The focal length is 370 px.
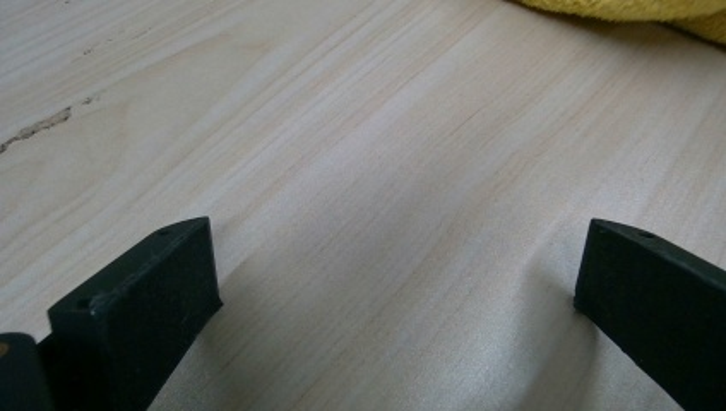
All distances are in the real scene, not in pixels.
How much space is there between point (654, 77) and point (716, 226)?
5.9cm

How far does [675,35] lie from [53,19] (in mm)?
247

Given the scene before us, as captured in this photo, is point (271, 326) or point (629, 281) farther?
point (271, 326)

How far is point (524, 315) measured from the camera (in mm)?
98

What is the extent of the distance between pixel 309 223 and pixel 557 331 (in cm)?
7.3

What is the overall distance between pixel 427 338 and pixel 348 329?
20mm

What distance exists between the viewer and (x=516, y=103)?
12.9 cm

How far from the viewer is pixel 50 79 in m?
0.134

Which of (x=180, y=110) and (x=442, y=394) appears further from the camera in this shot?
(x=180, y=110)

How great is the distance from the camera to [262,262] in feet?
0.342

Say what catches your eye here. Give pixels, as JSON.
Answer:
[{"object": "cloth", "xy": [634, 9]}]

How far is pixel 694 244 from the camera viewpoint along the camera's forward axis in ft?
0.350

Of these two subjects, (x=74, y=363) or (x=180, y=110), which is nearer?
(x=74, y=363)

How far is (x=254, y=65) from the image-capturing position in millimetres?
137

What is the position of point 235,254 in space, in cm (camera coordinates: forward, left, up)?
(10.5, 3.6, -1.4)

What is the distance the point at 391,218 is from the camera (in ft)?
0.362

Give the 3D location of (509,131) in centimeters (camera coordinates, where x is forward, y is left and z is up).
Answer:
(12.4, -4.9, 2.5)

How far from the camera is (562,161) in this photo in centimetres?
11.9
